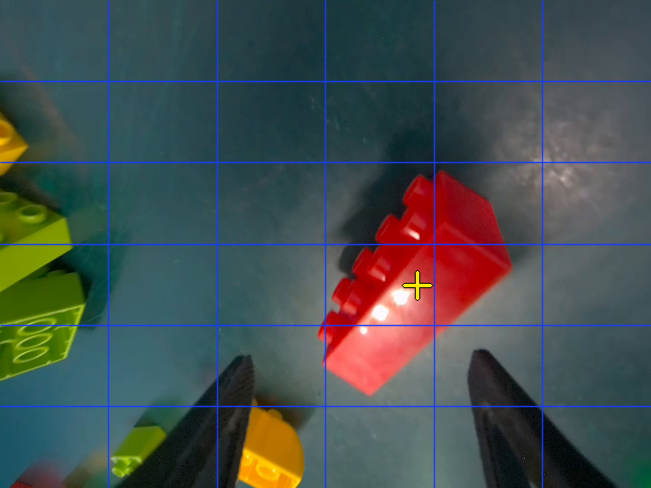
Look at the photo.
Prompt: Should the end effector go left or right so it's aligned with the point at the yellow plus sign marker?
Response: right

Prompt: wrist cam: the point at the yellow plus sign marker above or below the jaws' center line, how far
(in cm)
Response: 3.7 up

